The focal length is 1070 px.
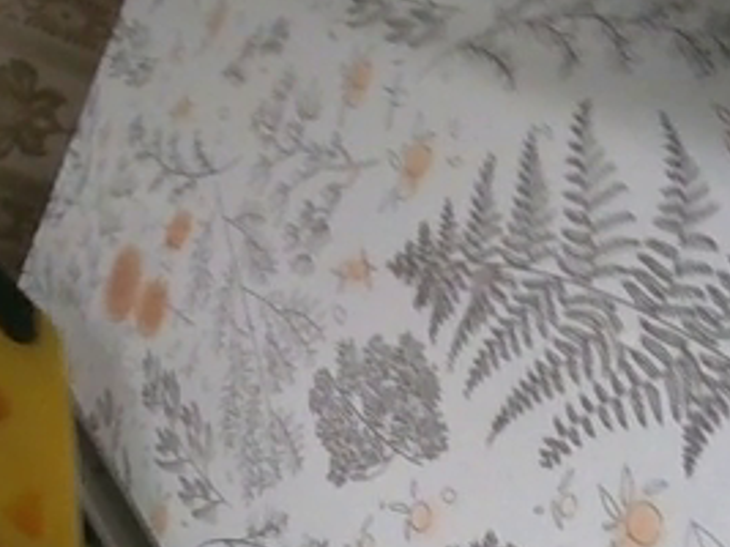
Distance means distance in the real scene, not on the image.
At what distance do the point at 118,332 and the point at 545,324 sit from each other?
0.922ft

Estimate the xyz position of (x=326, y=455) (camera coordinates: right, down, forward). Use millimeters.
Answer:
(-14, 64, 371)

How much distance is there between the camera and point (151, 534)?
461 millimetres

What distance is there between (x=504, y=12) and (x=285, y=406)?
15.8 cm

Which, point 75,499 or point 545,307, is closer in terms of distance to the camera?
point 75,499

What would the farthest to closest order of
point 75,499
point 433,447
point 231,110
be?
1. point 231,110
2. point 433,447
3. point 75,499

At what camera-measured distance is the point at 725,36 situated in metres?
0.28

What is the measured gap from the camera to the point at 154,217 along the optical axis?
52.7 centimetres

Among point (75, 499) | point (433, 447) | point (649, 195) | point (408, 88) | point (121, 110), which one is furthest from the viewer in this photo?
point (121, 110)

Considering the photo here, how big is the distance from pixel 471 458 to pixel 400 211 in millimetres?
97

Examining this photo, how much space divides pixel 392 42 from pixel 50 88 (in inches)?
14.62

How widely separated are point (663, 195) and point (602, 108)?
3.8cm

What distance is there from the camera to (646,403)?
0.27 meters

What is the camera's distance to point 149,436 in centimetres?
47.8

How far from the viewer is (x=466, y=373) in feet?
1.08

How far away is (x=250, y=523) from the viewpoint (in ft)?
1.30

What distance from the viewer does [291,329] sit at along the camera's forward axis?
40.8 cm

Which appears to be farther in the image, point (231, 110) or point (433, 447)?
point (231, 110)

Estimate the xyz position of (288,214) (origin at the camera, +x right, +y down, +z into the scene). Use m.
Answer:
(-0.031, -0.023, 0.430)

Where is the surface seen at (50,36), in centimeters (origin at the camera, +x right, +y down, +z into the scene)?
(-20.4, -15.3, 69.1)

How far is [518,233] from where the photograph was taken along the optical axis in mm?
326

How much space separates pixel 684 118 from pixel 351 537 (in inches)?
6.55

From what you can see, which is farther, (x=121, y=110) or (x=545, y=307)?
(x=121, y=110)
